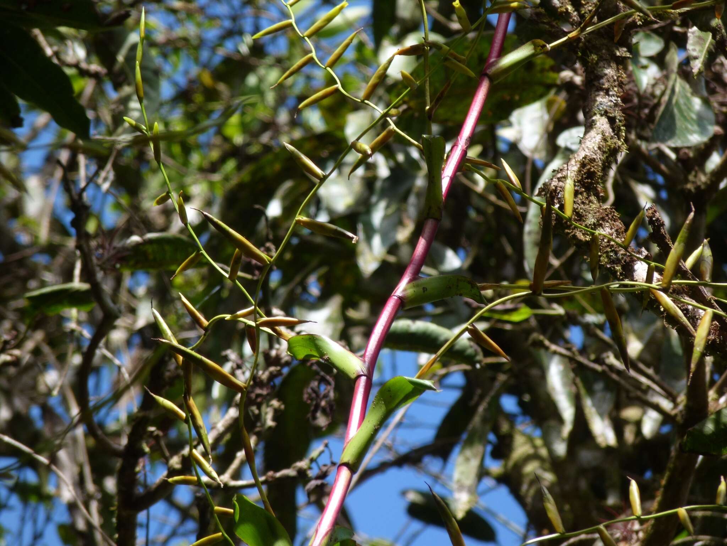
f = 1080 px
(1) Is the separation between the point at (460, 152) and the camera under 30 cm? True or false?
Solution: false
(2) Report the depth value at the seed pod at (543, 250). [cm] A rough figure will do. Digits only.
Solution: 36
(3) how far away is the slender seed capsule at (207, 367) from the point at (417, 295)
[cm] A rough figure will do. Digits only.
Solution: 8
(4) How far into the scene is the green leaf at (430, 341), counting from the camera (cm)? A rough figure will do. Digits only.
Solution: 59
